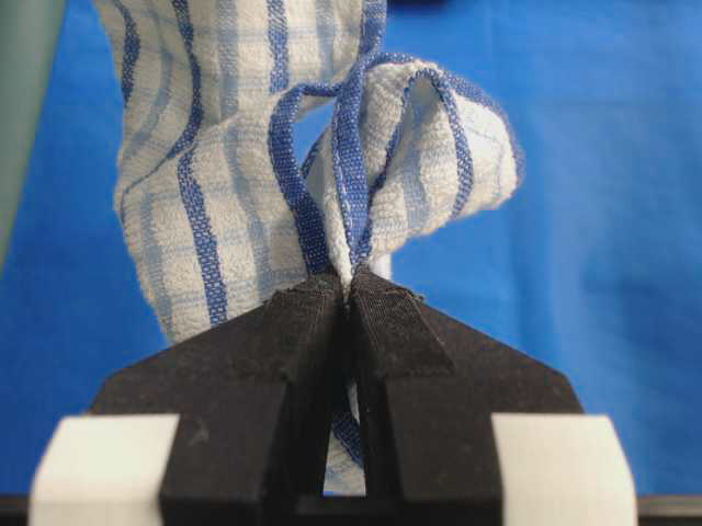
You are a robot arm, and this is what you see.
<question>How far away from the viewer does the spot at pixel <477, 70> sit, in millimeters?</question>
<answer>It's about 670 millimeters away.</answer>
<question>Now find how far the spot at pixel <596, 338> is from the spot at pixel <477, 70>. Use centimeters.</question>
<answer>It comes to 28.1 centimeters.</answer>
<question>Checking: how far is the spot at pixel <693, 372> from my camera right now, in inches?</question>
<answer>Somewhere near 20.8 inches.</answer>
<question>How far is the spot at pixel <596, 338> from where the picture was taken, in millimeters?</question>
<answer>About 545 millimeters from the camera.</answer>
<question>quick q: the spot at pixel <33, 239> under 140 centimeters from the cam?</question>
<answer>Yep.</answer>
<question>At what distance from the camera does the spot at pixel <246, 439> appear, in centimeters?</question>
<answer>I'd estimate 7.9 centimeters.</answer>
